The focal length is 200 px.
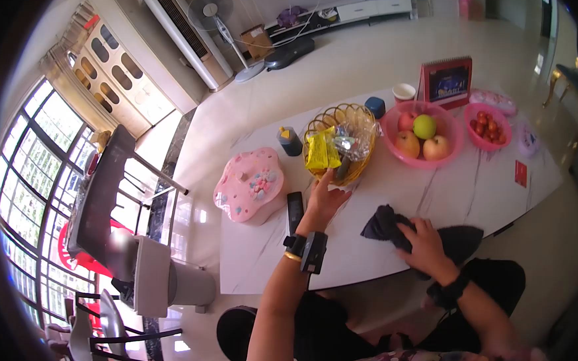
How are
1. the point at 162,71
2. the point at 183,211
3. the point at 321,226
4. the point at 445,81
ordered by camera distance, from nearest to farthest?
the point at 321,226, the point at 445,81, the point at 162,71, the point at 183,211

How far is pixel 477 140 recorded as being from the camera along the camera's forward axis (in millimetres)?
378

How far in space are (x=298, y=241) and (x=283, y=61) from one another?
1.928 m

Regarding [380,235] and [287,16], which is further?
[287,16]

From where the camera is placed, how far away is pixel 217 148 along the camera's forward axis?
166.1cm

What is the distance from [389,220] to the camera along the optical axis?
39.4cm

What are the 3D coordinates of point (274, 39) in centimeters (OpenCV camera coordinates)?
(-21.3, -171.1, 203.2)

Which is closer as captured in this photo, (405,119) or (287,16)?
(405,119)

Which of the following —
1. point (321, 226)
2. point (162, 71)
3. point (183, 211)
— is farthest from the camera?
point (183, 211)

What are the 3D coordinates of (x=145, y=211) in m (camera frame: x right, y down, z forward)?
(-1.346, 0.291, 1.527)

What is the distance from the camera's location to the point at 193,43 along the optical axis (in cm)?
163.5

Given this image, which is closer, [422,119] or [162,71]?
[422,119]

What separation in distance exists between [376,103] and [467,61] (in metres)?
0.358

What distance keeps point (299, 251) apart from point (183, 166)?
5.468ft

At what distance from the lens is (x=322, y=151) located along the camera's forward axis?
488 millimetres

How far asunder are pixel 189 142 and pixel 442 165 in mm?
2080

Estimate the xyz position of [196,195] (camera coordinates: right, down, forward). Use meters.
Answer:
(-0.684, 0.109, 1.394)

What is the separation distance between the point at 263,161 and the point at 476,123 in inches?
25.54

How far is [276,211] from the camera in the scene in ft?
1.856

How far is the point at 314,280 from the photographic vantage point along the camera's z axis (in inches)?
17.61

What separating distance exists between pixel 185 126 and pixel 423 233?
8.084 feet

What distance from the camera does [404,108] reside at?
0.521 metres

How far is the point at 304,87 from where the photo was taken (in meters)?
1.820
